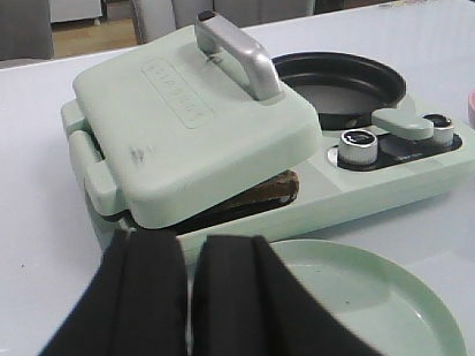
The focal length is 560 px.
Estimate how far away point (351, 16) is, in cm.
104.4
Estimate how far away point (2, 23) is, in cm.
167.3
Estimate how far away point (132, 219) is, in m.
0.444
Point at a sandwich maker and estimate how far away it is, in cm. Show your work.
Position in the image: (196, 142)
Edge pixels: (243, 31), (301, 233)
Size in the image = sqrt((301 - 243)**2 + (233 - 31)**2) = 210 px
True size ~ 17.5 cm
Distance = focal length * true size / size in the image = 560 * 17.5 / 210 = 46.7 cm
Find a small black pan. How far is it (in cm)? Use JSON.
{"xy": [346, 86], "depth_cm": 65.0}
